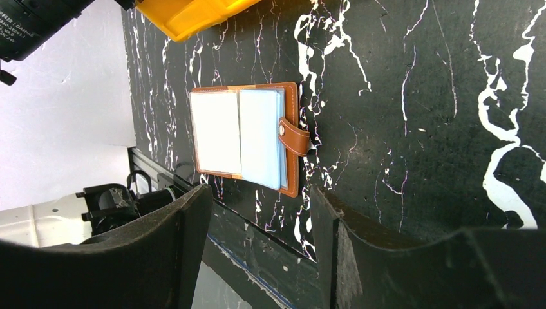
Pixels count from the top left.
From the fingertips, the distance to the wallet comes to 141 mm.
